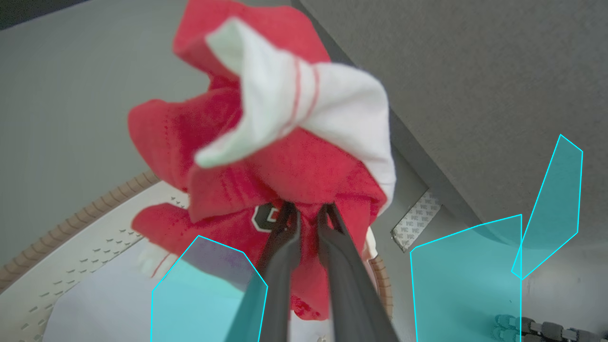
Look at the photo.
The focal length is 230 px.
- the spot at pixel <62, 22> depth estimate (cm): 31.6
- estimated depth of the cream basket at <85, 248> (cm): 17.9
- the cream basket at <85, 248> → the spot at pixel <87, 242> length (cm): 0.7
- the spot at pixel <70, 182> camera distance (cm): 27.4
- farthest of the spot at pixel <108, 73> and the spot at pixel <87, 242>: spot at pixel <108, 73>
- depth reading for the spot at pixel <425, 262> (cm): 38.1
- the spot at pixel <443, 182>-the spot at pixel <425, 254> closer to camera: spot at pixel <443, 182>
